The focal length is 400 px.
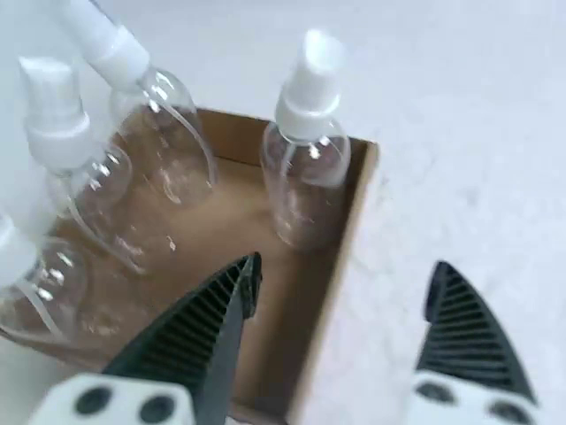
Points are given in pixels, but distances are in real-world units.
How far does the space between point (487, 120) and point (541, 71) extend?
0.07 meters

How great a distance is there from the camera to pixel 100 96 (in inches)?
12.83

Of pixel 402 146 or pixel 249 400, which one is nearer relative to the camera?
pixel 249 400

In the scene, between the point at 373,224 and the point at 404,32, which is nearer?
the point at 373,224

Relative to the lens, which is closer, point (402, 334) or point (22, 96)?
point (402, 334)

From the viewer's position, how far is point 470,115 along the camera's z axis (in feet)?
1.00

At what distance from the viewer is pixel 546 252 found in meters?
0.25

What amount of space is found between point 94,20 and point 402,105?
227 mm

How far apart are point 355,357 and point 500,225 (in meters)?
0.13

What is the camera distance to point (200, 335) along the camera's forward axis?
3.82 inches

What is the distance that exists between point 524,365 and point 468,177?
0.404 feet

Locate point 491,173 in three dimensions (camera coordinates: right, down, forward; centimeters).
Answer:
(14.0, -2.8, 28.0)

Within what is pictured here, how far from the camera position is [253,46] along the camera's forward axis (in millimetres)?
348

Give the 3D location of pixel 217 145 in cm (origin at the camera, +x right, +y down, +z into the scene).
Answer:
(-5.1, -4.6, 27.5)

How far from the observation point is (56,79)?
0.13 meters

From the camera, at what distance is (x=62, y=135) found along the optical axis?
0.14 meters

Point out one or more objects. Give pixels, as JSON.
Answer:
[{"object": "single bottle", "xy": [305, 181]}]

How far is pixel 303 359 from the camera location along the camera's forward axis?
22.0 centimetres
